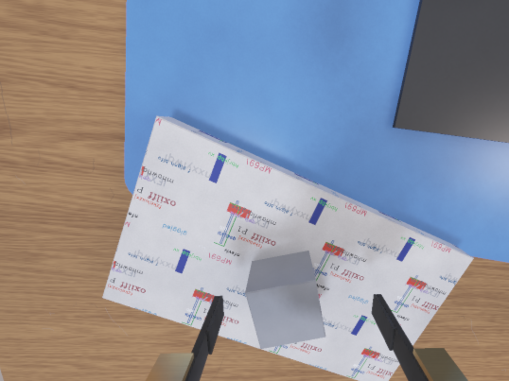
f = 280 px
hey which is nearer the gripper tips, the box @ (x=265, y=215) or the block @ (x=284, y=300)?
The block.
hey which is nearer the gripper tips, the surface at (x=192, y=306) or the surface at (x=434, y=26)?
The surface at (x=192, y=306).
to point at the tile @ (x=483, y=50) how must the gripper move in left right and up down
Right: 5.0 in, up: 5.8 in.
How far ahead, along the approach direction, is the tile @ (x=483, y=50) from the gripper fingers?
Approx. 2.6 in.
